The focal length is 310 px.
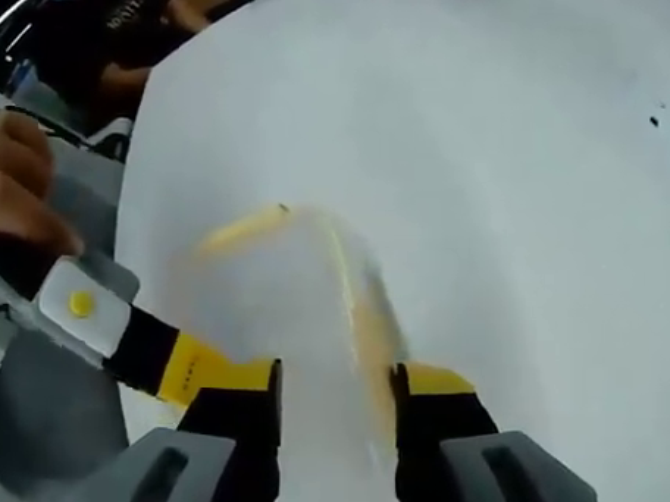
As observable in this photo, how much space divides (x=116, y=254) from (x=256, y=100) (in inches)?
9.78

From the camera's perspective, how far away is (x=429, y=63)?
0.239 meters

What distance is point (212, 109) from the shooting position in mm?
325

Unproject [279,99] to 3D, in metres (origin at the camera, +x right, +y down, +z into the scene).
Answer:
(-0.056, -0.154, 0.286)

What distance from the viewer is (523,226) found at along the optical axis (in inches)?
7.00

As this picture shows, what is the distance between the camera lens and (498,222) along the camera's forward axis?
185 millimetres

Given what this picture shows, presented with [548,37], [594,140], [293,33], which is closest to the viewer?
[594,140]

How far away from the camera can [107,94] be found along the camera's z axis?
58.3cm

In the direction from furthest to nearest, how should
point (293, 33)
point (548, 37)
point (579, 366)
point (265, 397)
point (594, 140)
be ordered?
point (293, 33) → point (548, 37) → point (594, 140) → point (579, 366) → point (265, 397)

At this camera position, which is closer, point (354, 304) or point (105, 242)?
point (354, 304)

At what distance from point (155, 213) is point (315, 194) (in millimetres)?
197

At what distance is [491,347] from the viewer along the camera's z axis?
0.166 meters

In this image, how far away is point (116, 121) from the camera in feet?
2.072

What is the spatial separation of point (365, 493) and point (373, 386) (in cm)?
8.1

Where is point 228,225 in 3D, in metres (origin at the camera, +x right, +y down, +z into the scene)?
(-0.092, -0.021, 0.259)

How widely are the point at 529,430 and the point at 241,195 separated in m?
0.286

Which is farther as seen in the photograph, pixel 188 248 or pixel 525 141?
pixel 188 248

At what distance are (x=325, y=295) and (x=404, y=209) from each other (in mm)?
81

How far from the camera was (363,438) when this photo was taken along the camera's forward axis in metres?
0.175

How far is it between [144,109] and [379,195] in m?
0.440

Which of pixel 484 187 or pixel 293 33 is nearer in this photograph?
pixel 484 187

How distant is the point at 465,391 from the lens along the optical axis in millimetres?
81

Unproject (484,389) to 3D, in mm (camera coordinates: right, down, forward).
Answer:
(89, 85, 160)
